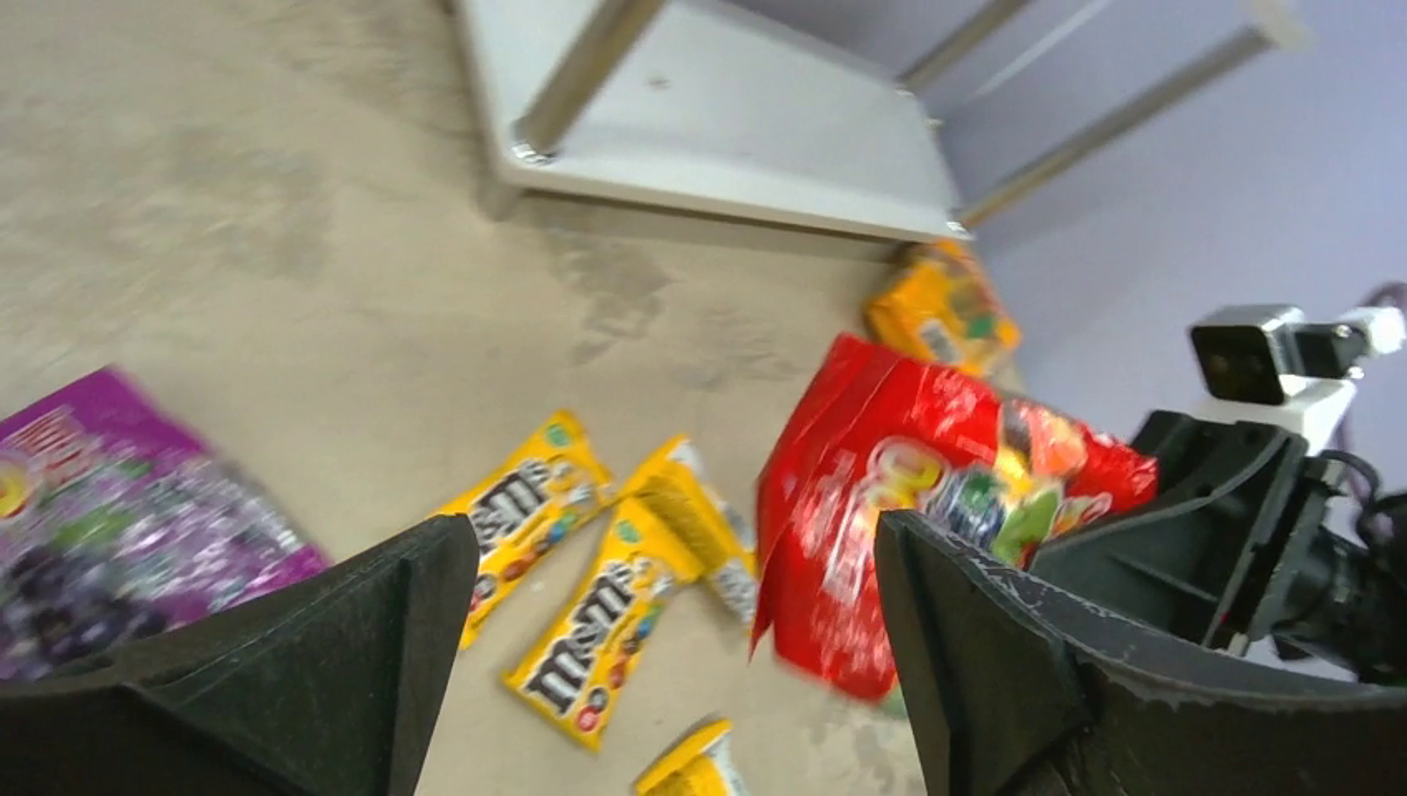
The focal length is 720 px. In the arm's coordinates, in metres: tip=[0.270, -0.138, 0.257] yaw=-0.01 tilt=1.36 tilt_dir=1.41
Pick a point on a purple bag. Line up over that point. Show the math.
Purple bag: pixel (102, 533)
Going straight down, the gripper lands at: (375, 658)
Gap right in the image ≈ -0.107 m
Gap up in the image ≈ 0.023 m
Image right, in the arm's axes = (cos(yaw), sin(yaw)) = (cos(-0.01), sin(-0.01)) = (1.000, -0.010)
Image up, in the arm's axes = (-sin(yaw), cos(yaw)) = (0.010, 1.000)
Move = gap right · image right + gap up · image up = -0.107 · (1.000, -0.010) + 0.023 · (0.010, 1.000) = (-0.107, 0.024) m
Target = tip + move = (0.270, -0.138) + (-0.107, 0.024) = (0.163, -0.114) m
Distance to move = √((-0.107)² + 0.024²) = 0.110 m
Lined up to begin with (within 0.02 m)? 0.110 ≥ 0.02, so no
